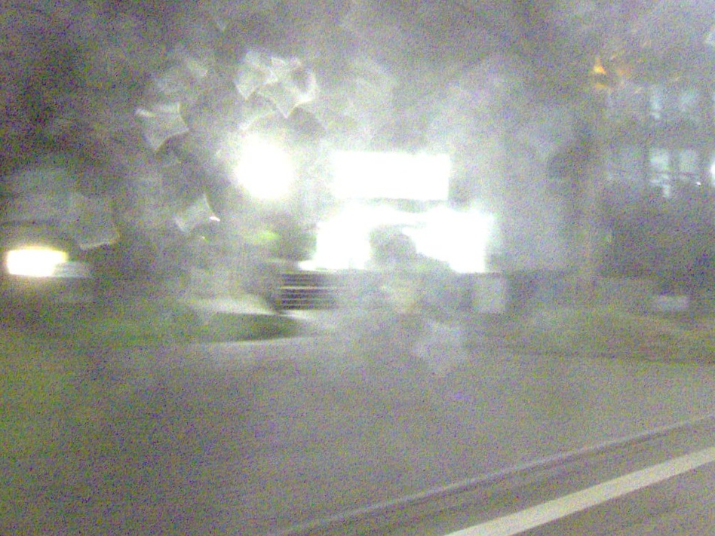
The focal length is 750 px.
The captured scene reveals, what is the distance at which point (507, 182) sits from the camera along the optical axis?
118ft

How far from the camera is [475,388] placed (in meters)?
8.90

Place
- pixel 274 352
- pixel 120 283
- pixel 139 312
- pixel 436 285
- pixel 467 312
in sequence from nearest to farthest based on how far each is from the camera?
1. pixel 274 352
2. pixel 139 312
3. pixel 467 312
4. pixel 436 285
5. pixel 120 283

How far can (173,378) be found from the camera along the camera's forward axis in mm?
8808

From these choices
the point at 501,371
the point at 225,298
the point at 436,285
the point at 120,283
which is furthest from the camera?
the point at 120,283

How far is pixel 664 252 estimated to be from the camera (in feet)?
85.3

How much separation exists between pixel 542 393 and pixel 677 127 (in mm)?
35738

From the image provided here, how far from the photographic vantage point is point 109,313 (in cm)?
1655

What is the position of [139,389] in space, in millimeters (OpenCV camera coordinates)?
(-2375, 1271, 8101)

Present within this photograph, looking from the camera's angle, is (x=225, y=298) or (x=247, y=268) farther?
(x=247, y=268)

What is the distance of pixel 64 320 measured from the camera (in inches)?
536

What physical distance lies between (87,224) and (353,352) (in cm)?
1336

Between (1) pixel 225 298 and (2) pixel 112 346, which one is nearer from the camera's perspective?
(2) pixel 112 346

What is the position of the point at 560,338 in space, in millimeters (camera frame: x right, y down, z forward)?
(3289, 1110, 12219)

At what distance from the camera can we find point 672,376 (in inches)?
401

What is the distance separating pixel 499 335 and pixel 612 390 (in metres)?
4.97

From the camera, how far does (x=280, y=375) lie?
915 cm

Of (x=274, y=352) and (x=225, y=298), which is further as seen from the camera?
(x=225, y=298)

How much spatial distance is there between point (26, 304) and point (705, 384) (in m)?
9.87

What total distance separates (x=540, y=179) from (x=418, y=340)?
25041mm

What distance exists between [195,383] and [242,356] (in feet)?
6.46

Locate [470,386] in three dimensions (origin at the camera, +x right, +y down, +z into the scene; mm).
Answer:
(1350, 1363, 8976)

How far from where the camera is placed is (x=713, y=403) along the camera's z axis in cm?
838
